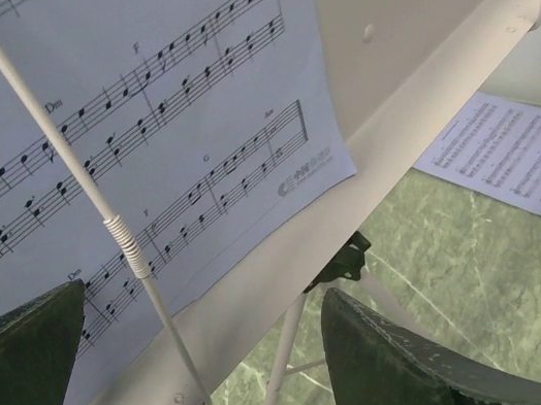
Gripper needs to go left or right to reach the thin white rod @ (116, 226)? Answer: Left, no doubt.
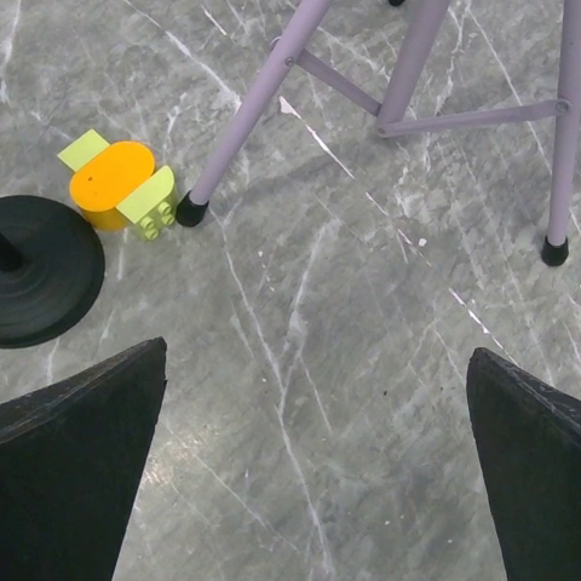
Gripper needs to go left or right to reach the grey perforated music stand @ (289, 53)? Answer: Left, no doubt.
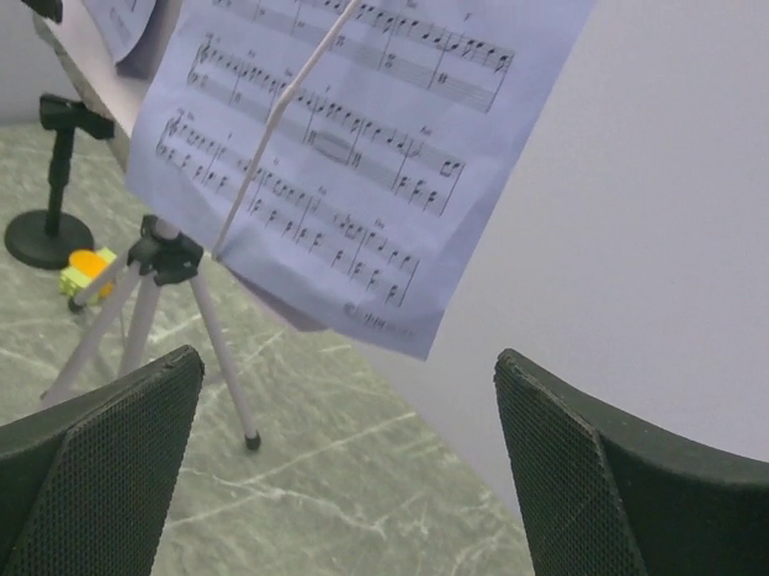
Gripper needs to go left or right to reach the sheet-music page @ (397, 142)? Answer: Right, no doubt.
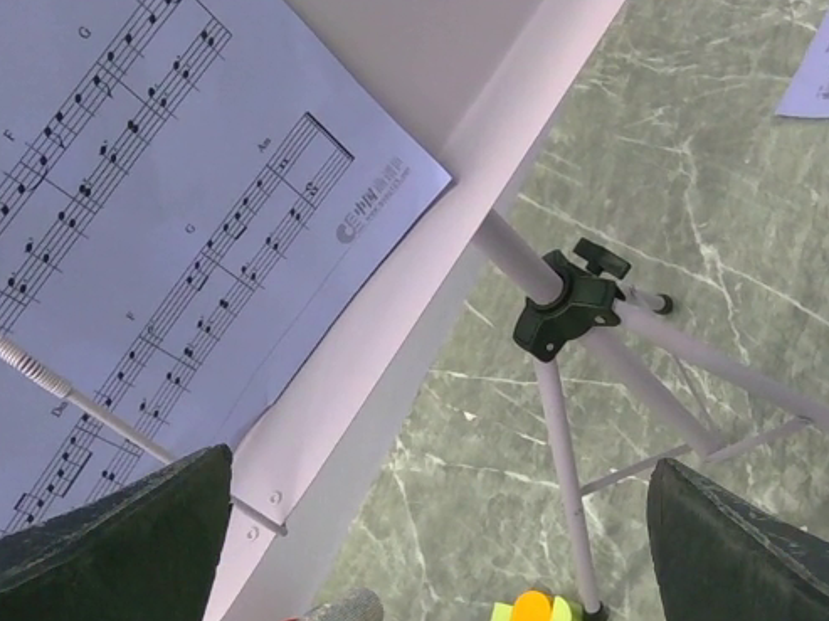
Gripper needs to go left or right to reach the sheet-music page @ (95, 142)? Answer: Left, no doubt.
